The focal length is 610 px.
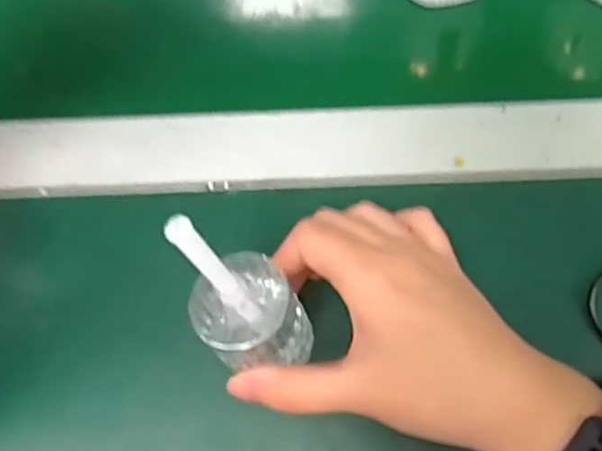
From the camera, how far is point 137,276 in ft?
1.056

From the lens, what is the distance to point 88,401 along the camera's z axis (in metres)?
0.304

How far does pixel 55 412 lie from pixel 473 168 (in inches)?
9.23

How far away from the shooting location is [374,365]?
0.232m

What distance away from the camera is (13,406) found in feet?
1.018

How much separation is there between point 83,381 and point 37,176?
11.0 centimetres

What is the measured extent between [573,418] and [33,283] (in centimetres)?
26.3

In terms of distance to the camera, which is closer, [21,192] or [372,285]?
[372,285]

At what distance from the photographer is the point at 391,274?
0.240 m

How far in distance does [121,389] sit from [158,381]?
18 millimetres

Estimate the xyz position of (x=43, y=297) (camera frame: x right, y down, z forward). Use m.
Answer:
(-0.128, 0.036, 0.326)

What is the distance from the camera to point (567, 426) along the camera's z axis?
210 millimetres

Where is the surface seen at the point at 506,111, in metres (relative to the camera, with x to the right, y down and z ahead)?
(0.111, -0.061, 0.315)

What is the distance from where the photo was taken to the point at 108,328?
1.034 ft

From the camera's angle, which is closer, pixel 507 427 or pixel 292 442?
pixel 507 427

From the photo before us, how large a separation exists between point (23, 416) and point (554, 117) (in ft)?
0.992

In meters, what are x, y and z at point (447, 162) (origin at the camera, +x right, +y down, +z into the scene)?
(0.077, -0.033, 0.310)

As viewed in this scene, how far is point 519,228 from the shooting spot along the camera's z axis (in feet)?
0.976

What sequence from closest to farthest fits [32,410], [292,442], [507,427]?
[507,427]
[292,442]
[32,410]

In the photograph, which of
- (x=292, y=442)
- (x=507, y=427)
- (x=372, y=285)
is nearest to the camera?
(x=507, y=427)

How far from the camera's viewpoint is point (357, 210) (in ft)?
0.948

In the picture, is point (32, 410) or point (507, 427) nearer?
point (507, 427)

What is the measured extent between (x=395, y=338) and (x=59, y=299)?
183 mm
